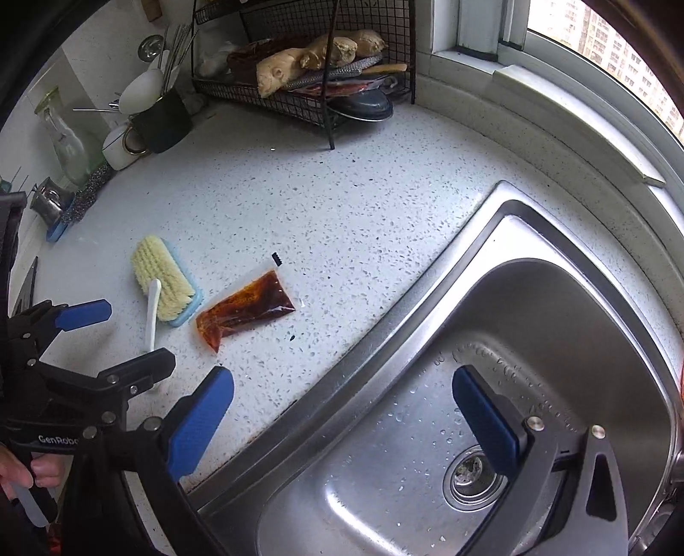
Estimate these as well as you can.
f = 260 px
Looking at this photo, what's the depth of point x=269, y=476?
4.9 inches

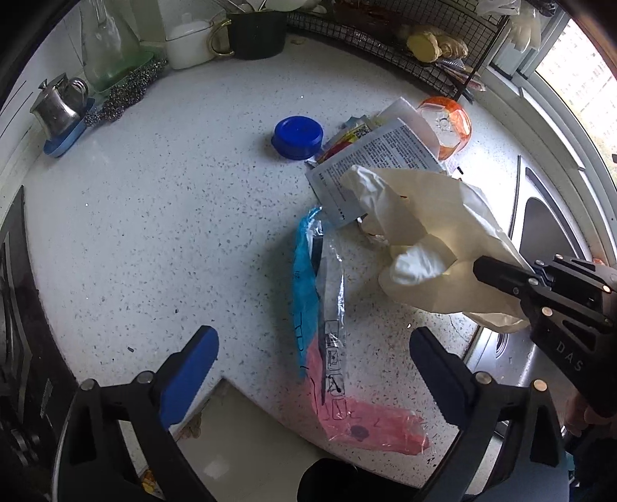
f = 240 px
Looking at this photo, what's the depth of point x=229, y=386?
5.7 inches

